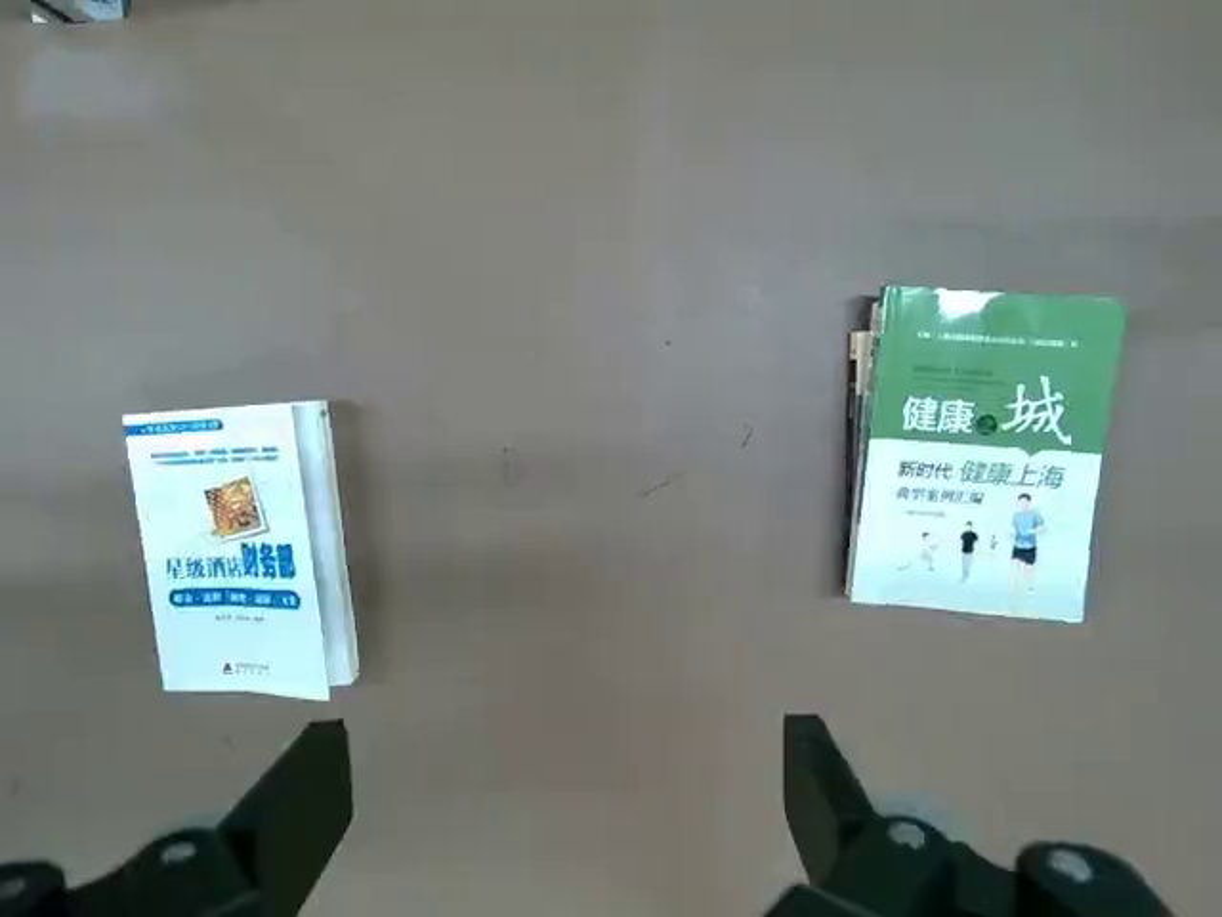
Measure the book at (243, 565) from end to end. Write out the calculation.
True size ≈ 23.3 cm
Opposite edges: (225, 407), (259, 691)
Size in pixels = sqrt((259 - 225)^2 + (691 - 407)^2) = 286 px
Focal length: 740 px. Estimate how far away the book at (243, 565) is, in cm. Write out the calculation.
Depth = focal length * true size / size in pixels = 740 * 23.3 / 286 = 60.3 cm
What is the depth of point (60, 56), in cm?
59.3
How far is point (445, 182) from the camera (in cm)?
58.7
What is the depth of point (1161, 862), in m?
0.616
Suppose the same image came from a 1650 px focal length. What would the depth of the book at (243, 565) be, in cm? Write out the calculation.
Depth = focal length * true size / size in pixels = 1650 * 23.3 / 286 = 134.4 cm
